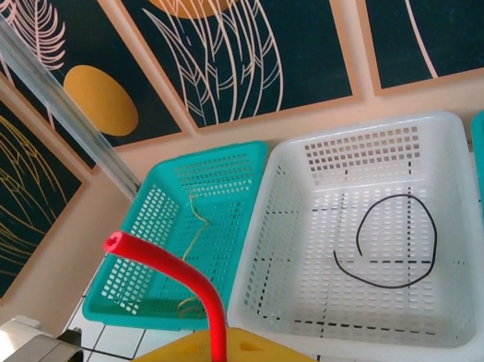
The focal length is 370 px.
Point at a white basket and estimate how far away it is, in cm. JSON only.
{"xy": [293, 297], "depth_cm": 52.6}
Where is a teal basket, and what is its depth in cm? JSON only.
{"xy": [193, 205], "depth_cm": 76.8}
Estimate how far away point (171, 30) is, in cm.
60.2
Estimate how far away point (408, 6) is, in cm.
46.7
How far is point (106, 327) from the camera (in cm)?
67.2
